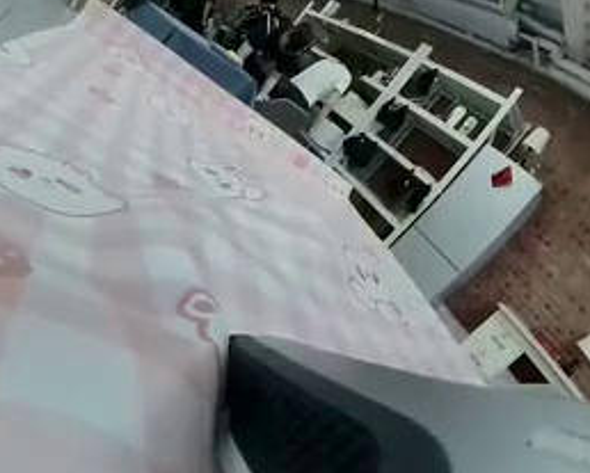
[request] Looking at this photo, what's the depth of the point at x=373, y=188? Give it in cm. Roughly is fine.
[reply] The point at x=373, y=188 sits about 353 cm away.
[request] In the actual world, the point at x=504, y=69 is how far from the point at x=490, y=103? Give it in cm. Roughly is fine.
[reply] Looks like 82 cm.
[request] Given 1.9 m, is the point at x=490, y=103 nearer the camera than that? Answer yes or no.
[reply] No
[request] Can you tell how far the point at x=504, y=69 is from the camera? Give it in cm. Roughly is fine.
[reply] Depth: 302 cm.
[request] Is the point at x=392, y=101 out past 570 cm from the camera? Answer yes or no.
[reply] No
